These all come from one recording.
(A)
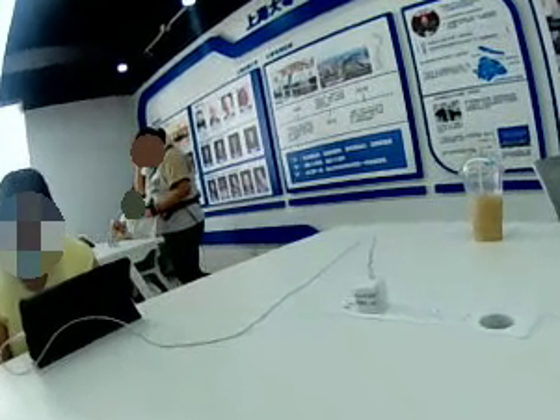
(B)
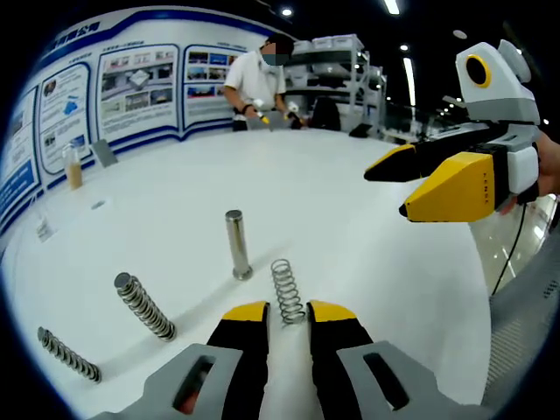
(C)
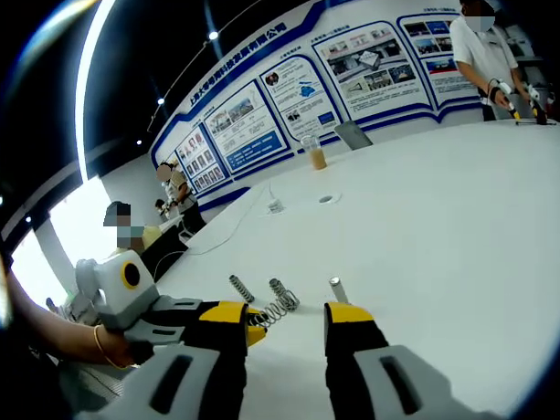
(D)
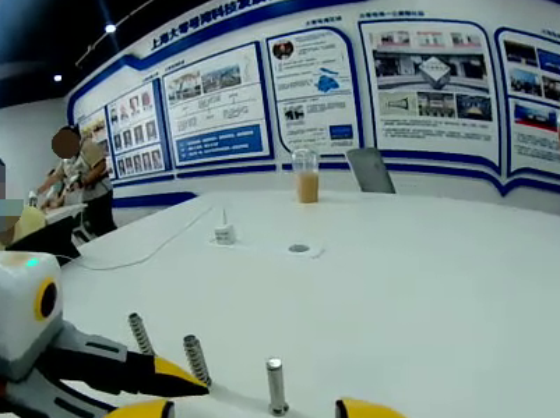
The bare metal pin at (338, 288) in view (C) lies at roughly 0.18 m from the camera.
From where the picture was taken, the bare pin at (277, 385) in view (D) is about 0.19 m away.
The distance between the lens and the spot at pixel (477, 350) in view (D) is 0.24 m.
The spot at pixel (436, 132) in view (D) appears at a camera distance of 1.85 m.
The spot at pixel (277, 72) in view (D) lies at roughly 2.25 m from the camera.
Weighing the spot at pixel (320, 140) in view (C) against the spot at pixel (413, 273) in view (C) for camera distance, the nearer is the spot at pixel (413, 273) in view (C).
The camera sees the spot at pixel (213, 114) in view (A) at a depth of 3.62 m.
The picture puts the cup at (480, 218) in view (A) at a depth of 0.72 m.
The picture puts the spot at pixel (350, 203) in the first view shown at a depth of 2.71 m.
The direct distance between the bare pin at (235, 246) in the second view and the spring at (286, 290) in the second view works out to 0.05 m.
